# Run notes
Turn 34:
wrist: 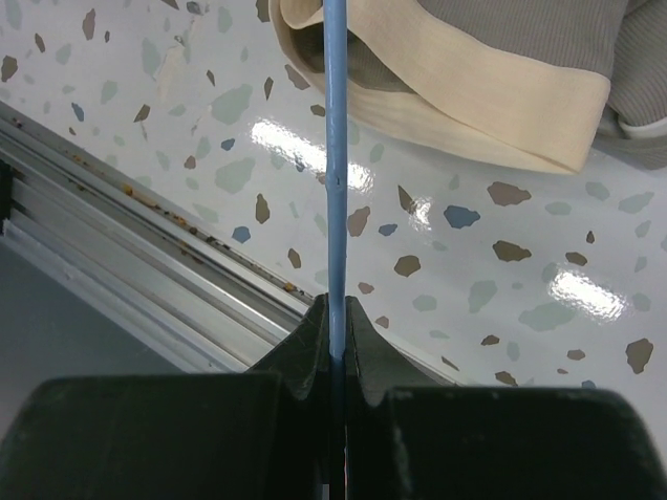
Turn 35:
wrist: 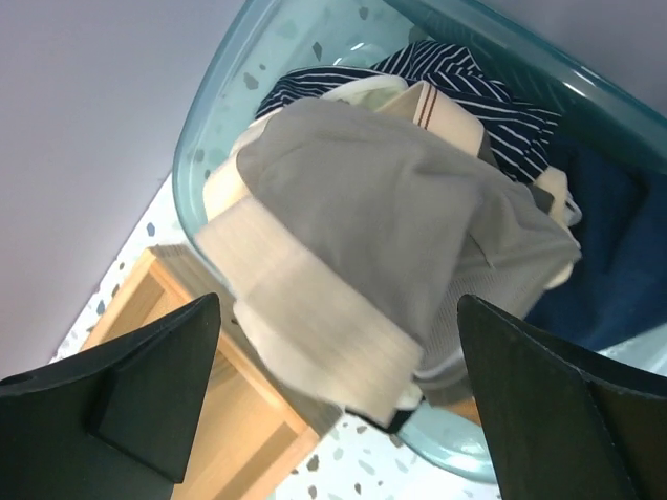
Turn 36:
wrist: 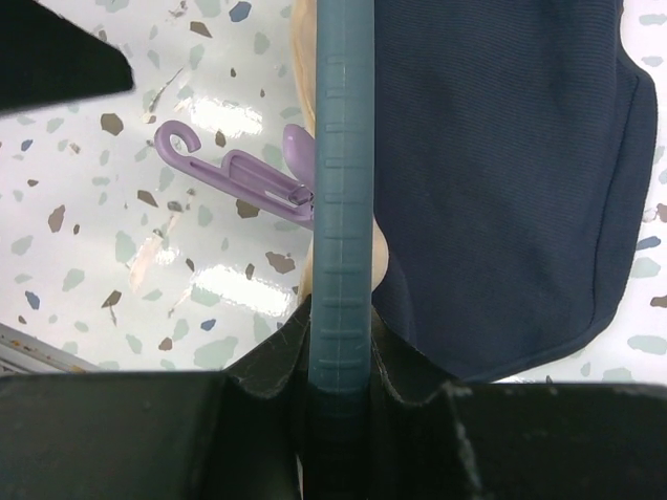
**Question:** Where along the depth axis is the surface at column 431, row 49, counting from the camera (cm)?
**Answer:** I'd say 24.5 centimeters.

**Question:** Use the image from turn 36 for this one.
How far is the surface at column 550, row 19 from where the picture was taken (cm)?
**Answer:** About 22.8 centimeters from the camera.

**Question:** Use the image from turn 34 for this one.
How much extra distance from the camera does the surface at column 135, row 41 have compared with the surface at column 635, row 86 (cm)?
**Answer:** I'd say 11.8 centimeters.

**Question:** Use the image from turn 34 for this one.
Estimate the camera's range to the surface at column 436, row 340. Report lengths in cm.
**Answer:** 24.7 centimeters from the camera.

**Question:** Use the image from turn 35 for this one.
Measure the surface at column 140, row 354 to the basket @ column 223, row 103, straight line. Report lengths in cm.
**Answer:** About 31.0 centimeters apart.

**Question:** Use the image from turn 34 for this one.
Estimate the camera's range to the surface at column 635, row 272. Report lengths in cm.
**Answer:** Around 19.7 centimeters.

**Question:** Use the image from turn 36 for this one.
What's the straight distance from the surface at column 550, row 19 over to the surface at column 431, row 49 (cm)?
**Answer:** approx 6.6 centimeters

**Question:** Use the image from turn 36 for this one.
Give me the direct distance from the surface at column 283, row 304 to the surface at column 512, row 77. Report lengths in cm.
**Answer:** ~19.5 centimeters

